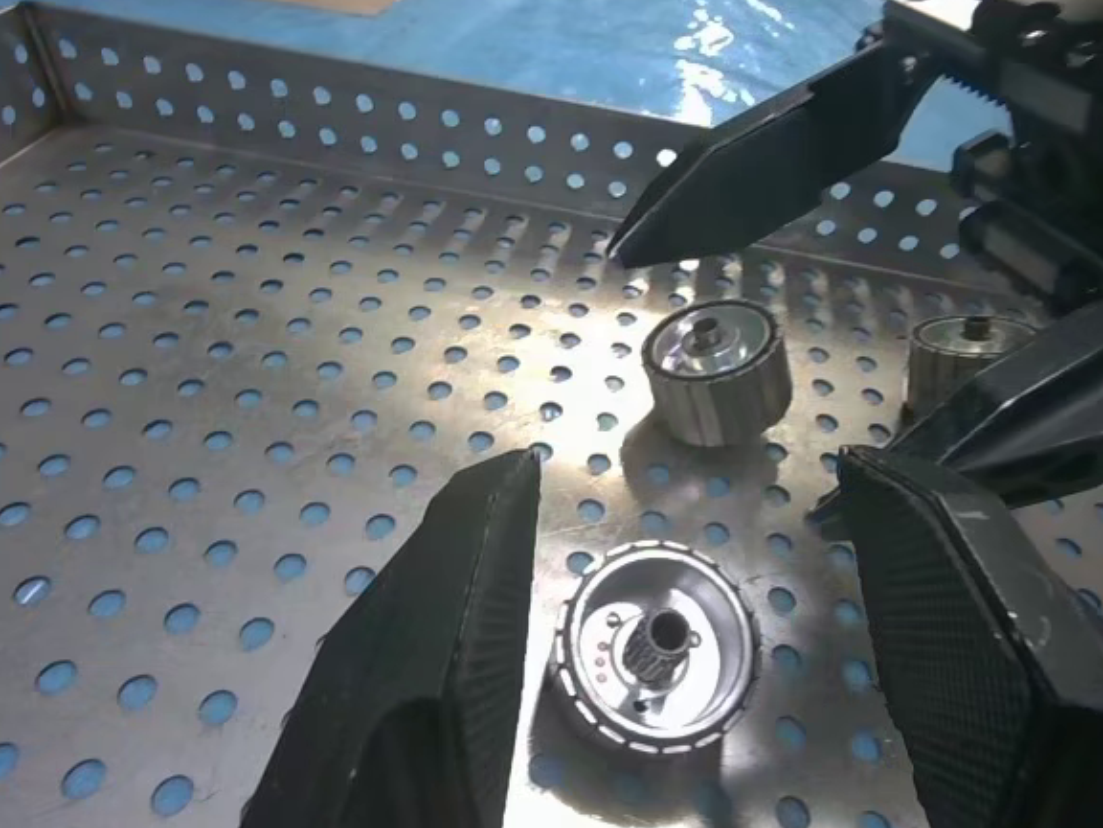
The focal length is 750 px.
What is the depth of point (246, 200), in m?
0.245
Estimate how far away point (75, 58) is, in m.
0.251
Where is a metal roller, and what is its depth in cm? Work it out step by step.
Location: (715, 361)
Edges: (652, 391), (786, 357)
Span in pixels = sqrt((786 - 652)^2 + (391 - 357)^2) = 138 px
Actual span: about 3.3 cm
Distance = focal length * actual span / span in pixels = 750 * 3.3 / 138 = 17.9 cm
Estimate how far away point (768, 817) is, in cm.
12.8
